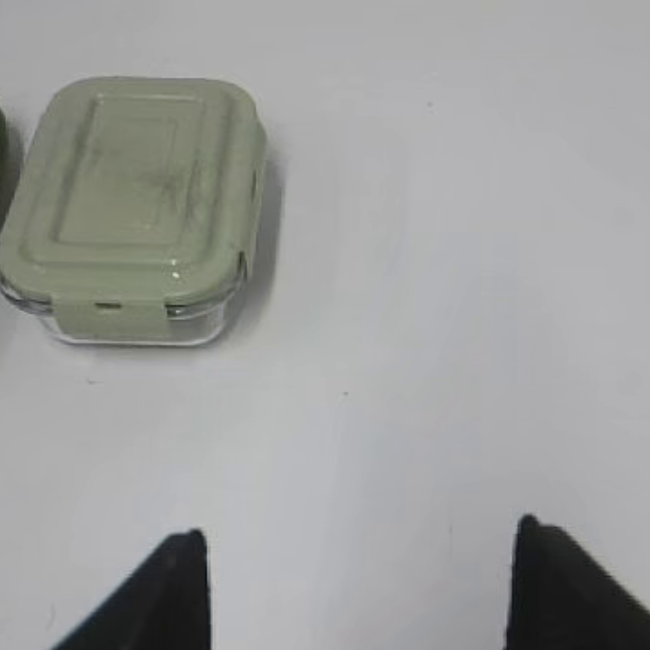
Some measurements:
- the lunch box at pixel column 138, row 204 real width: 4.2 inches.
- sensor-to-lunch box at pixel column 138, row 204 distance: 15.1 inches.
